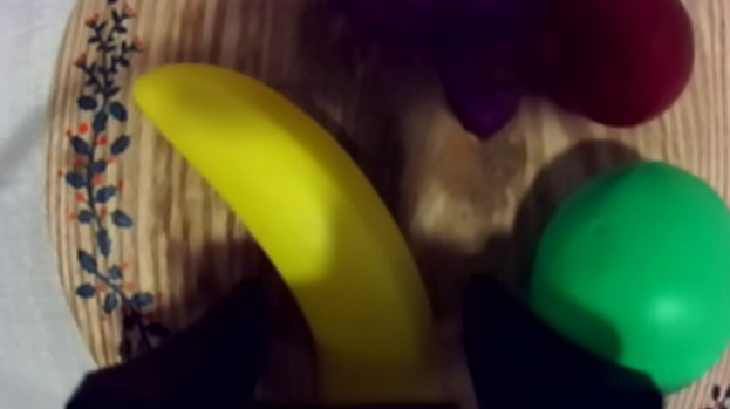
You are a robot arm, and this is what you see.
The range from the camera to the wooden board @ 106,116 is 12.1cm.
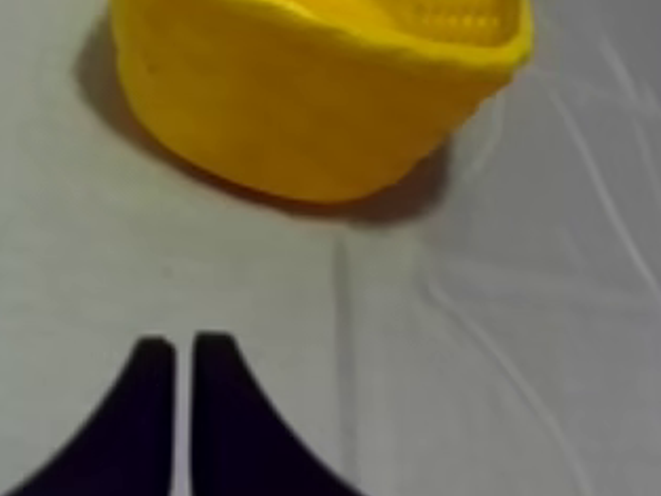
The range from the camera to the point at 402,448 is 30.2cm.
